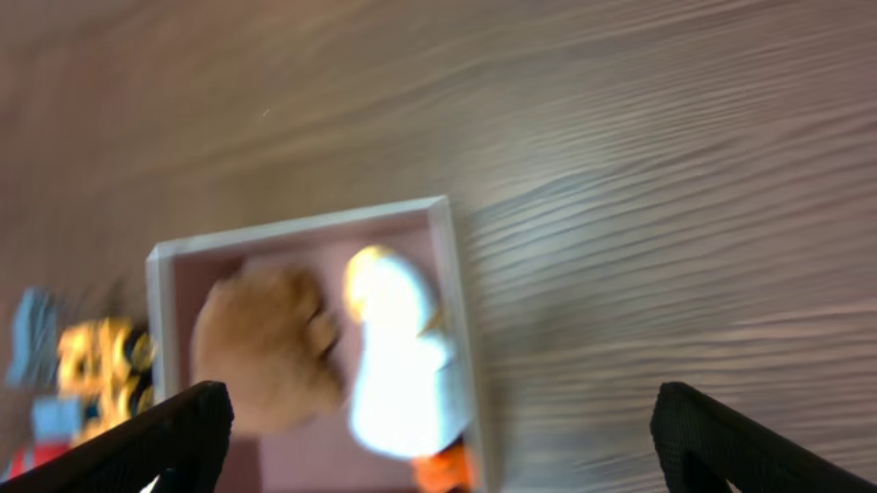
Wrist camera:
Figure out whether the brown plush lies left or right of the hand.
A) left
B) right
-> A) left
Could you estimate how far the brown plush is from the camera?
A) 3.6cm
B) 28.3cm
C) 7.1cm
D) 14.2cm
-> B) 28.3cm
